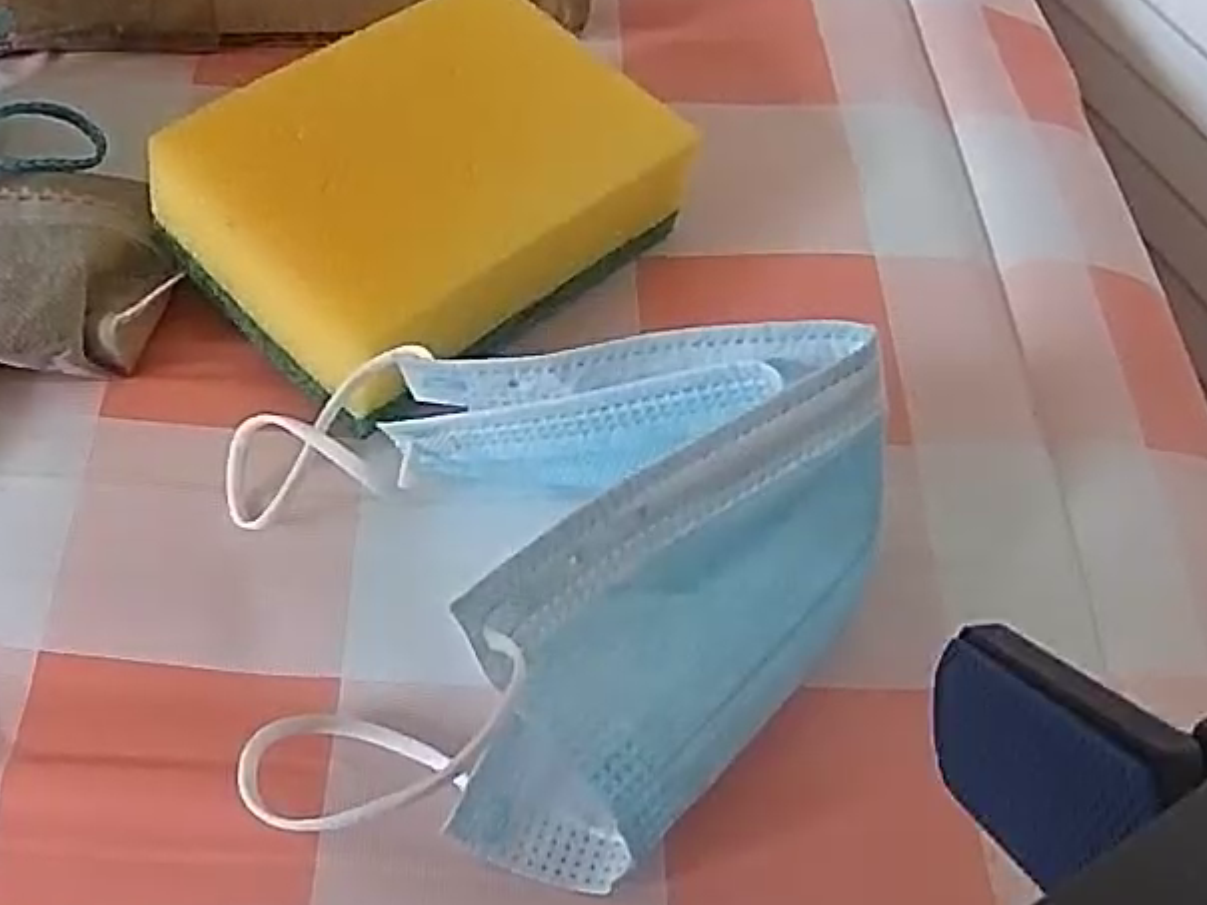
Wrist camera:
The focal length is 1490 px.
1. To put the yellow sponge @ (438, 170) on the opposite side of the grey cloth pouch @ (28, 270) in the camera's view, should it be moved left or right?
Left.
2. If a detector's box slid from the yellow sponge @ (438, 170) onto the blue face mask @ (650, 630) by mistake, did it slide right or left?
Right.
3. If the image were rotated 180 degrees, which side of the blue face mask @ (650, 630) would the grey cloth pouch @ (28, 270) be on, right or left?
Right.
